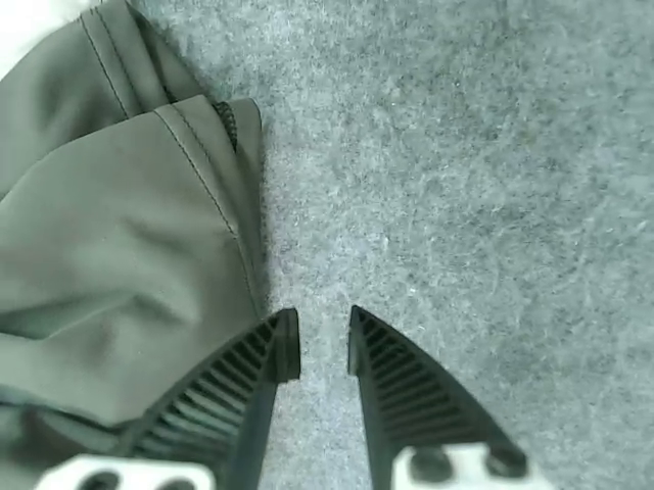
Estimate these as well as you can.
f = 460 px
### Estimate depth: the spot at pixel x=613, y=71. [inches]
7.9 in.

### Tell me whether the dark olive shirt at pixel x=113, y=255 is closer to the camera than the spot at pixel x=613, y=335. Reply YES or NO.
YES.

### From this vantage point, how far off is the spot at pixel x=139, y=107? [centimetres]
19.0 cm.

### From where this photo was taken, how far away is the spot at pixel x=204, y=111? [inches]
6.9 in.

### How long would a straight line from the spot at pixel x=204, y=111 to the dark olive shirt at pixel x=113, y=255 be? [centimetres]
6.6 cm.

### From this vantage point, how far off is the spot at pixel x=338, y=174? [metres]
0.215 m.

